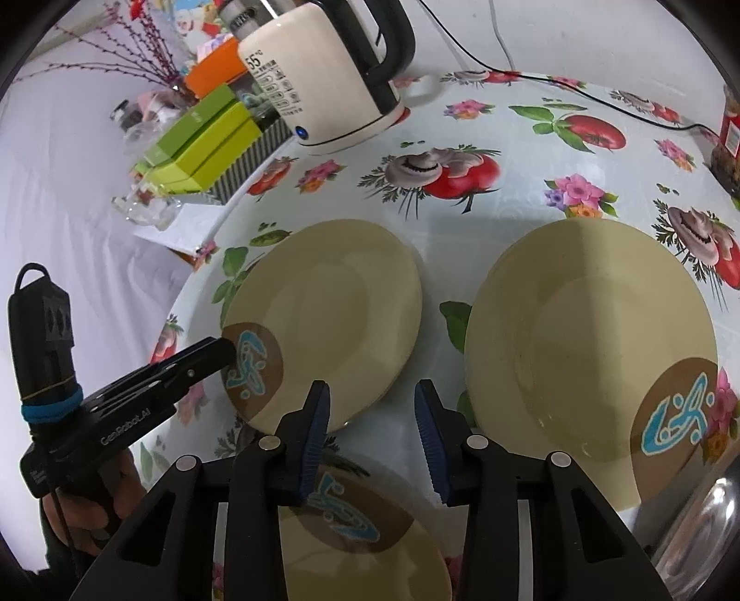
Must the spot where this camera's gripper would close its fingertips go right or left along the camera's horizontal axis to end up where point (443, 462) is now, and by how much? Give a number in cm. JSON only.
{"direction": "right", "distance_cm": 2.1}

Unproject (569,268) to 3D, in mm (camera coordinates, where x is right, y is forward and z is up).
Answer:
(105, 122, 24)

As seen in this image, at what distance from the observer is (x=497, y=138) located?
0.201 m

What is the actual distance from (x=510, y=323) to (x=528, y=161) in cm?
14.8

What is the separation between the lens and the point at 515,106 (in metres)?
0.215

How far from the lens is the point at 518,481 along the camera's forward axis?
0.064 metres

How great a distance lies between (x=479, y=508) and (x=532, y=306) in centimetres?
10.3

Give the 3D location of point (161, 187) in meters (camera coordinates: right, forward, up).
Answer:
(-0.441, 0.440, 0.271)

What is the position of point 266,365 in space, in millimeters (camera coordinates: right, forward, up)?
(-68, 178, -34)

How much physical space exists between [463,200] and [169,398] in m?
0.223

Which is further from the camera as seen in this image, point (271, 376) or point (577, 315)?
point (271, 376)

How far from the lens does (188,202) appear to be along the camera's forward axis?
45.3 cm

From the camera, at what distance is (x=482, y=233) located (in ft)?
0.545

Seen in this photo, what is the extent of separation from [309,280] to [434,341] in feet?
0.320

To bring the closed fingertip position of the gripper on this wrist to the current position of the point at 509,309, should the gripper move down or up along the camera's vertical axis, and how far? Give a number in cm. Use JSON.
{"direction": "up", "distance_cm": 3.9}

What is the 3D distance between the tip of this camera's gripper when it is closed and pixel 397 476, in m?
0.047

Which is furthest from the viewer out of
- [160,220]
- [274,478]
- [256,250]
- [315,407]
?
[160,220]

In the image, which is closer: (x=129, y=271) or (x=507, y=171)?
(x=507, y=171)

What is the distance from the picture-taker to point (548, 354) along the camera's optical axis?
4.58 inches

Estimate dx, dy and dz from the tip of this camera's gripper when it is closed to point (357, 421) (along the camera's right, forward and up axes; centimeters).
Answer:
(-0.8, 1.9, -2.2)

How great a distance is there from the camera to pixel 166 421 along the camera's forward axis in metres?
0.218

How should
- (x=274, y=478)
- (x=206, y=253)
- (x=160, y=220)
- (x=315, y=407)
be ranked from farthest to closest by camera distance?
(x=160, y=220) → (x=206, y=253) → (x=315, y=407) → (x=274, y=478)

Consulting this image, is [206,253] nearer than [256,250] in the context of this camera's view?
No

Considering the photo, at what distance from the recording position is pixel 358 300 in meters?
0.172

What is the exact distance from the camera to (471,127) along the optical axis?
0.221 m

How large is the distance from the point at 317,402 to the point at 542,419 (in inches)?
3.81

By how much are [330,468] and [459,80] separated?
45.7 centimetres
